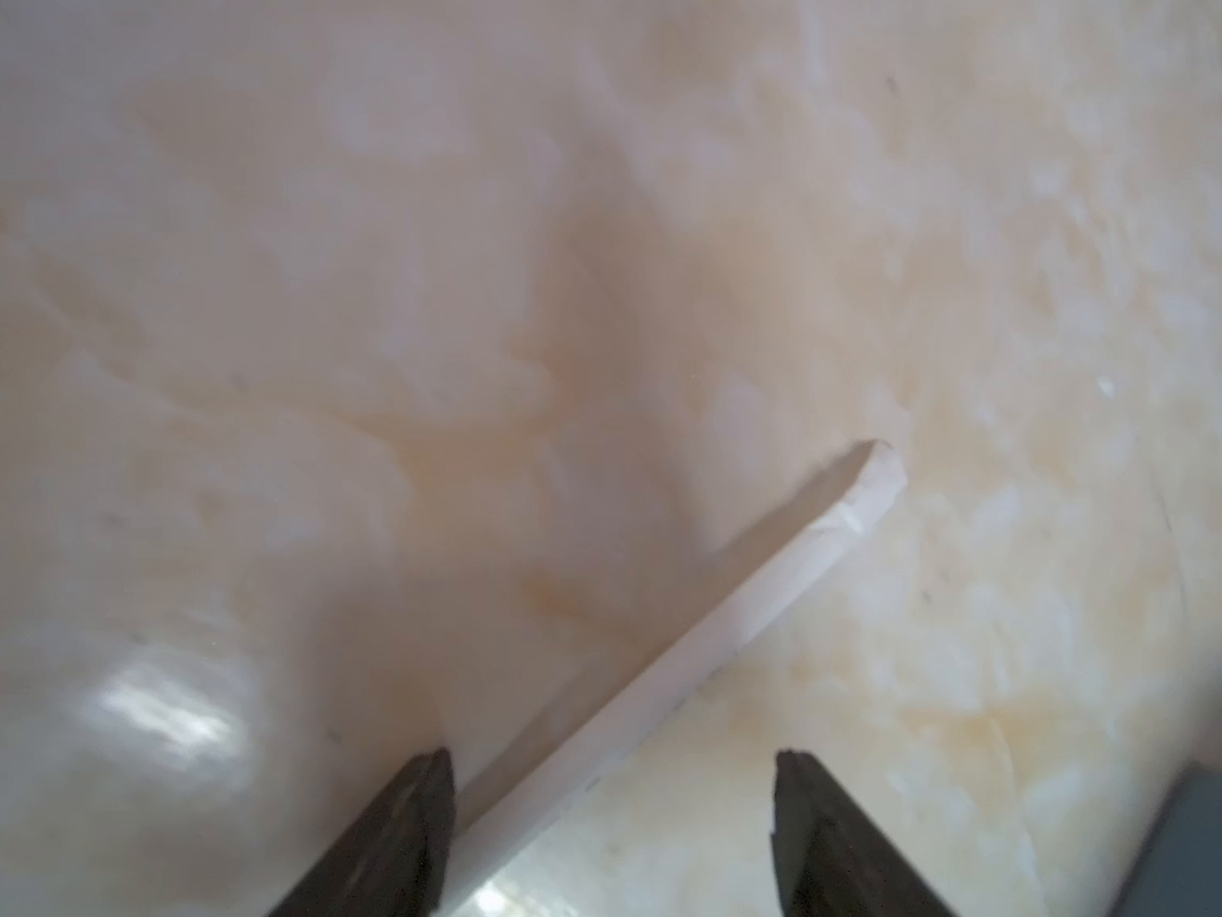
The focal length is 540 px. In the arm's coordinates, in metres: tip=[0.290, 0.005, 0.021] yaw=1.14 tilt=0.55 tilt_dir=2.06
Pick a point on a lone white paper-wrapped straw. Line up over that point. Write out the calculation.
Lone white paper-wrapped straw: pixel (704, 660)
Spot straight below the gripper: (587, 754)
Offset right in the picture: about 0.026 m
Offset up in the picture: about 0.014 m
Picture right, in the arm's axes = (cos(yaw), sin(yaw)) = (cos(1.14), sin(1.14)) = (0.418, 0.909)
Picture up, in the arm's axes = (-sin(yaw), cos(yaw)) = (-0.909, 0.418)
Move = offset right * picture right + offset up * picture up = 0.026 * (0.418, 0.909) + 0.014 * (-0.909, 0.418) = (-0.002, 0.029) m
Target = tip + move = (0.290, 0.005) + (-0.002, 0.029) = (0.288, 0.034) m
Distance to move = sqrt((-0.002)^2 + 0.029^2) = 0.029 m
Lined up already (within 0.02 m)? 0.029 >= 0.02, so no
